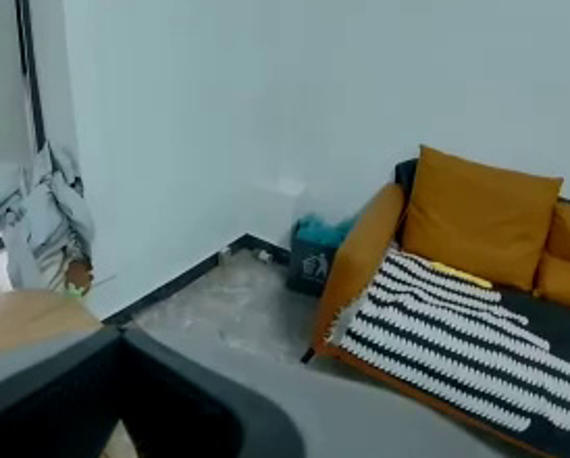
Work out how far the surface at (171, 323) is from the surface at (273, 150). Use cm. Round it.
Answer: about 92 cm
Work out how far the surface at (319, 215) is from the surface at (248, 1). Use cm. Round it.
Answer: about 101 cm
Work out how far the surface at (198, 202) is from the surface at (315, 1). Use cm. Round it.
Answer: about 98 cm
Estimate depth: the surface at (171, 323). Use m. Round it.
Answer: about 1.23 m
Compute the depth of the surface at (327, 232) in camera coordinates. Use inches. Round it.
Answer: about 58 in
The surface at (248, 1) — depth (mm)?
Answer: about 1153 mm
